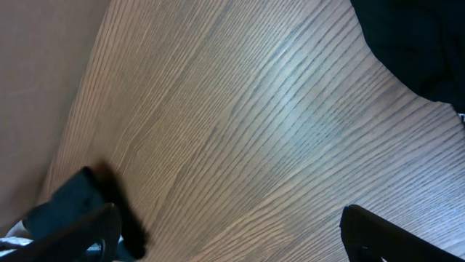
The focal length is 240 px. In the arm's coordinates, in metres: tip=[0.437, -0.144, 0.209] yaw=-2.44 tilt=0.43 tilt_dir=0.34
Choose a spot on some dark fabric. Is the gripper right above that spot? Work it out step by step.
Dark fabric: at (414, 29)
Where the gripper would land: (300, 114)
Gap right in the image ≈ 0.096 m
Gap up in the image ≈ 0.090 m
Image right, in the arm's axes = (cos(yaw), sin(yaw)) = (cos(-2.44), sin(-2.44)) = (-0.764, -0.645)
Image up, in the arm's axes = (-sin(yaw), cos(yaw)) = (0.645, -0.764)
Move = gap right * image right + gap up * image up = 0.096 * (-0.764, -0.645) + 0.090 * (0.645, -0.764) = (-0.015, -0.131) m
Target = tip + move = (0.437, -0.144) + (-0.015, -0.131) = (0.422, -0.275) m
Length of the move = sqrt((-0.015)^2 + (-0.131)^2) = 0.132 m
Lined up (within 0.02 m)? 0.132 >= 0.02, so no
